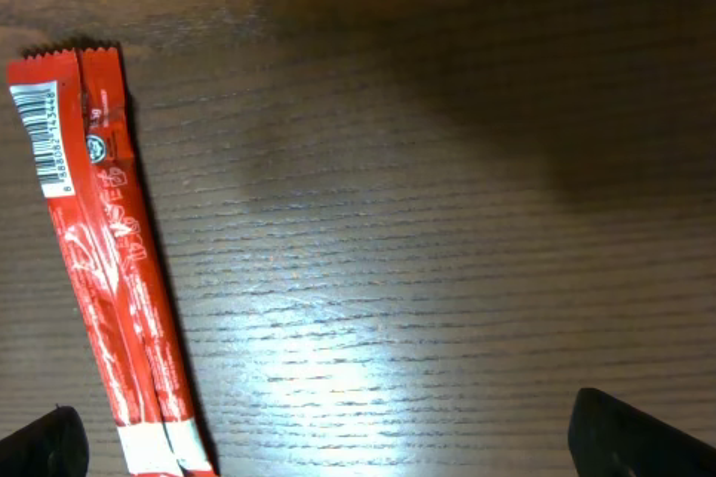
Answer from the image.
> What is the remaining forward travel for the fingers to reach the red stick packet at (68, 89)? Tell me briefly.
7.2cm.
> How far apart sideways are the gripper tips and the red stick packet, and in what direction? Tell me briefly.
From here, 7.0cm to the left.
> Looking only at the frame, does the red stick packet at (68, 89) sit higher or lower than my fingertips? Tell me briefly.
The red stick packet at (68, 89) is higher in the frame.
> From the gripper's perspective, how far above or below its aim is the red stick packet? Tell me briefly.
A correction of 6.0cm up.
